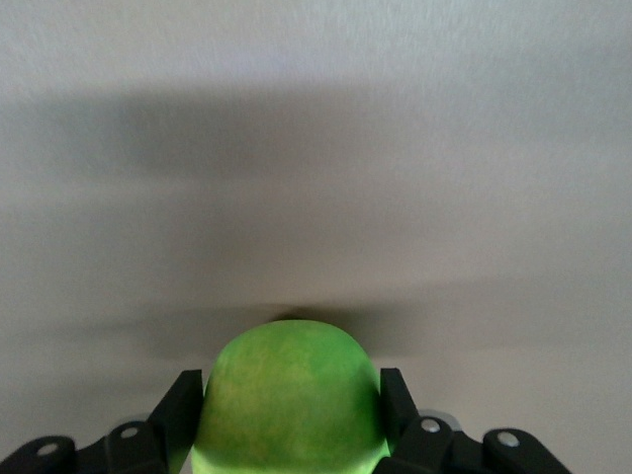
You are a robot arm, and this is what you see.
### i need the depth for the point at (31,271)
(in meters) Reply in plain English.
It's roughly 0.171 metres from the lens.

### i need the depth for the point at (94,447)
(in meters) Reply in plain English.
It's roughly 0.110 metres from the lens.

### i need the depth for the point at (157,341)
(in meters) Reply in plain English.
It's roughly 0.185 metres from the lens.

### i need the depth for the point at (100,422)
(in meters) Reply in plain English.
It's roughly 0.207 metres from the lens.

### i need the depth for the point at (372,401)
(in meters) Reply in plain English.
It's roughly 0.137 metres from the lens.

### i need the depth for the point at (282,86)
(in meters) Reply in plain English.
It's roughly 0.139 metres from the lens.

### Can you tell how far the point at (507,125) is from the camera? (in meters) Reply in plain English.
0.143 metres, roughly.

### Between the point at (31,271) and the point at (372,401), what's the distance? (in meters) Reply in plain English.
Around 0.155 metres, point to point.

